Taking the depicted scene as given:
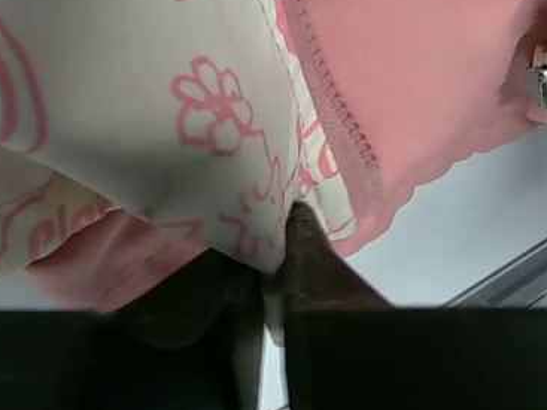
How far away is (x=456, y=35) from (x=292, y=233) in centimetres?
8.7

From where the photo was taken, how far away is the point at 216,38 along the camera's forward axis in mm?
105

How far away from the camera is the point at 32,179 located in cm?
12.3

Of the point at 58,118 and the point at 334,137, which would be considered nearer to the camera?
the point at 58,118

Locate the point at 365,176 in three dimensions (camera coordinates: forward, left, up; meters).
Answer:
(0.181, -0.029, 0.009)

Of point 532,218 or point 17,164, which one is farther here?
point 532,218

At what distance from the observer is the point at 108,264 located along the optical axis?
0.488 feet

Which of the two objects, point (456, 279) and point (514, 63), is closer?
point (514, 63)

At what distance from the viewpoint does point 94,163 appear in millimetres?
101

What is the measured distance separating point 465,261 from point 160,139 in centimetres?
19.0

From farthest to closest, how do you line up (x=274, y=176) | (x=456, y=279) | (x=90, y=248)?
(x=456, y=279) → (x=90, y=248) → (x=274, y=176)

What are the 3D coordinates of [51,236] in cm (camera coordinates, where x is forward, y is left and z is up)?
(13.0, 4.7, -0.6)

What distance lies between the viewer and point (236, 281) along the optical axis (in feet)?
0.342

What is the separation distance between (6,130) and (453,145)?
5.96 inches

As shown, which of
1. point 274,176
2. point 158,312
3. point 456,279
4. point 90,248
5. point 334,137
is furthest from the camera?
point 456,279

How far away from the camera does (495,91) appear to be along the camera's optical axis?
19.1 centimetres

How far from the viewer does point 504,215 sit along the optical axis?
0.253m

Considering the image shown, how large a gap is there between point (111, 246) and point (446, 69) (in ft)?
0.350

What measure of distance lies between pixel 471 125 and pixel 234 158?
0.393ft

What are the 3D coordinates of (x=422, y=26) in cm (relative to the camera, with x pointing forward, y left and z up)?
(15.7, -4.1, 4.9)

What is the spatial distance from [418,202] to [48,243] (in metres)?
0.133

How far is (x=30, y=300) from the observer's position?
154mm

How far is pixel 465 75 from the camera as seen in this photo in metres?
0.176
